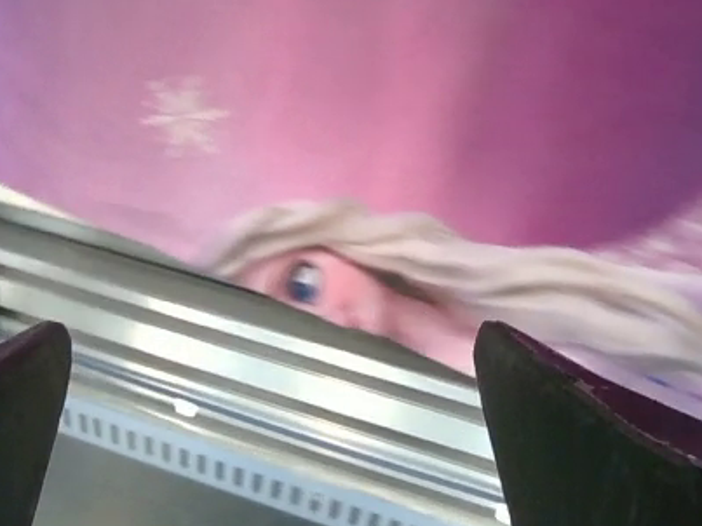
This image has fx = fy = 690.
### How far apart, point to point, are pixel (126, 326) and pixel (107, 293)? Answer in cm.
Roughly 2.0cm.

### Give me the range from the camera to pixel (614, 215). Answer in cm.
It's roughly 24.2cm from the lens.

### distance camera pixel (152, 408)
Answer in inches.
Close to 14.5in.

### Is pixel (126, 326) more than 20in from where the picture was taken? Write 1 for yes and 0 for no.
0

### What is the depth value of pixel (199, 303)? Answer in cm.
The camera is 31.8cm from pixel (199, 303).

